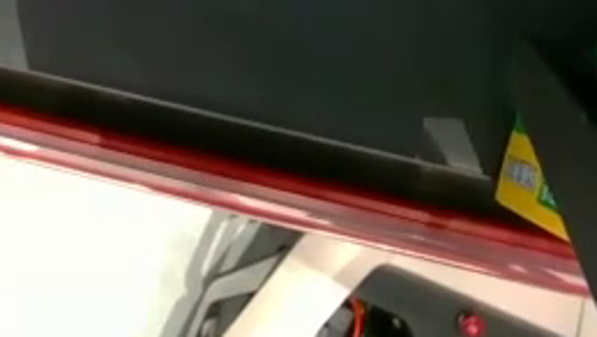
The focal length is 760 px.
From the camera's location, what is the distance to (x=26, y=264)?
1156mm

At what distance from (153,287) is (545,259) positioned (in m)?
1.04

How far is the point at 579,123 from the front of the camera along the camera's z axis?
0.385 feet

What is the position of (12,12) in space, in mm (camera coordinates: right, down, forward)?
(-63, -34, 159)

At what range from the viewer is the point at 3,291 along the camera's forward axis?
3.832 feet

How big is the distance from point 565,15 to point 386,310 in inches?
30.95

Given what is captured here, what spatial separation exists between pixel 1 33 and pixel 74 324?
1106 millimetres

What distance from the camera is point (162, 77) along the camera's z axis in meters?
0.17

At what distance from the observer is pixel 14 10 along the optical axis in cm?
15.9

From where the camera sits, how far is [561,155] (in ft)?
0.41

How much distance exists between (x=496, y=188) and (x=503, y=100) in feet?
0.06

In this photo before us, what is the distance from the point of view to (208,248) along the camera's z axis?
115.3 cm

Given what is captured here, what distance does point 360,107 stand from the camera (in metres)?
0.17

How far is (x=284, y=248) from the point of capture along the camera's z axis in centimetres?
92.8

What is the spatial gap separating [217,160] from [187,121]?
12 mm

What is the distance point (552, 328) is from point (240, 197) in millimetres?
805

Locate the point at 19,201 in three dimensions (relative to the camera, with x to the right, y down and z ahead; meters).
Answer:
(-0.428, 0.054, 1.123)

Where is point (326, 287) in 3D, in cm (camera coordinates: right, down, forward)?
(2.7, 13.3, 89.5)
